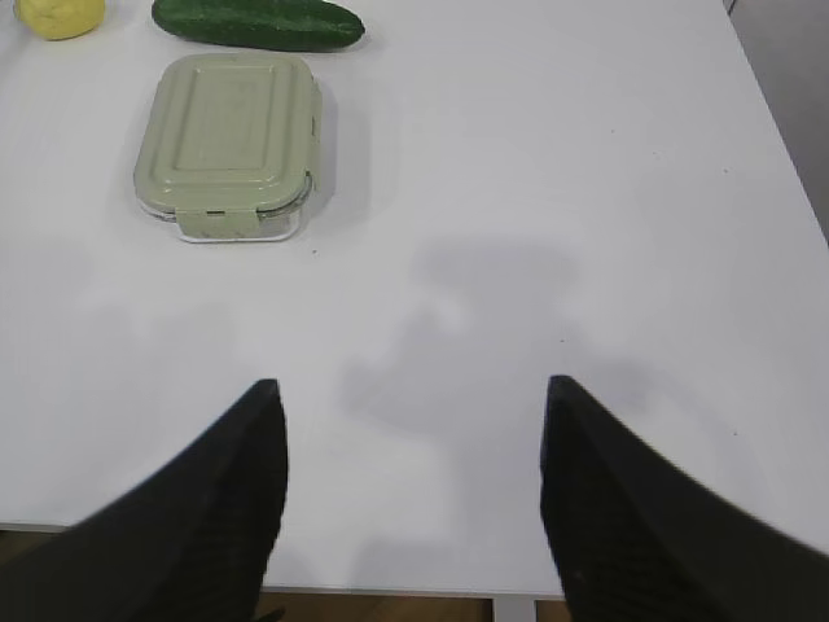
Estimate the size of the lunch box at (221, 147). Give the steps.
Physical size ≈ 11.1 cm
Endpoints: (140, 147), (321, 147)
Size in pixels = 321 − 140 = 181 px
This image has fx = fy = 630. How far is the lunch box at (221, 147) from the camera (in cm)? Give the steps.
Depth = focal length × physical size / size in pixels = 630 × 11.1 / 181 = 38.6 cm
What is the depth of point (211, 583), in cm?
8.2
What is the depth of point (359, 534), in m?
0.323
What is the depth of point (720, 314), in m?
0.399
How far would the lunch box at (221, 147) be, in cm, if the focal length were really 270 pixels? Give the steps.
Depth = focal length × physical size / size in pixels = 270 × 11.1 / 181 = 16.6 cm
